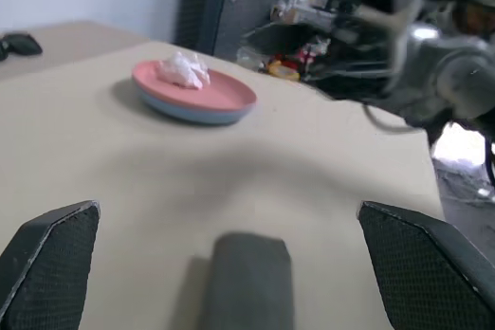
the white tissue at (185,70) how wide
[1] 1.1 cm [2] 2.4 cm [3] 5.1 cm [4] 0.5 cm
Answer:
3
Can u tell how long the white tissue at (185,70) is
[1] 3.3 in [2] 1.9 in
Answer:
1
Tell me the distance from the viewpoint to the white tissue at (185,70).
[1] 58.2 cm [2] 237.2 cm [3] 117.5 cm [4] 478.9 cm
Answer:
1
